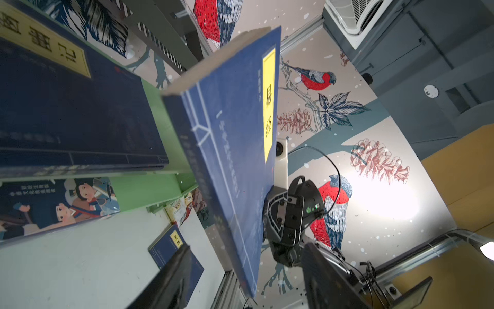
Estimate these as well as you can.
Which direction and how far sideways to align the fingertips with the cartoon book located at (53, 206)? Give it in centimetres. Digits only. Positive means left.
+24.2
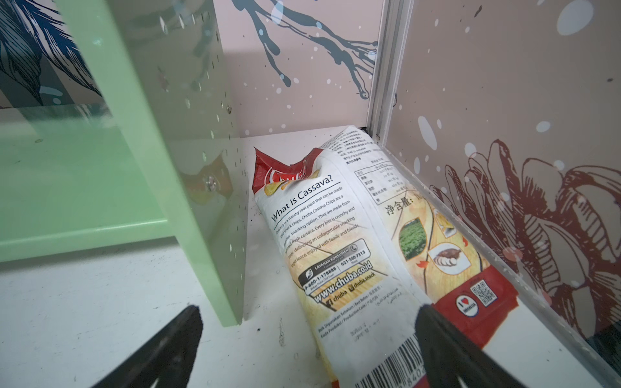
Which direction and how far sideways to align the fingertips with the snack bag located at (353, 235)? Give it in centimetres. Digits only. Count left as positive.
-4.0
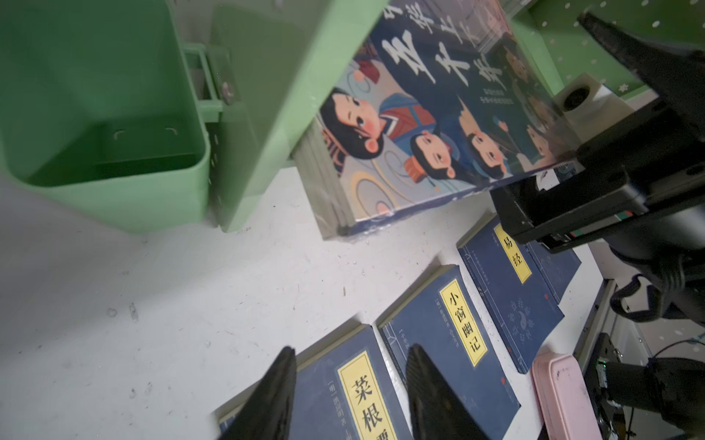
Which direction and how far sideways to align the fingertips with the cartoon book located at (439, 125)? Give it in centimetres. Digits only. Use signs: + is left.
-4.5
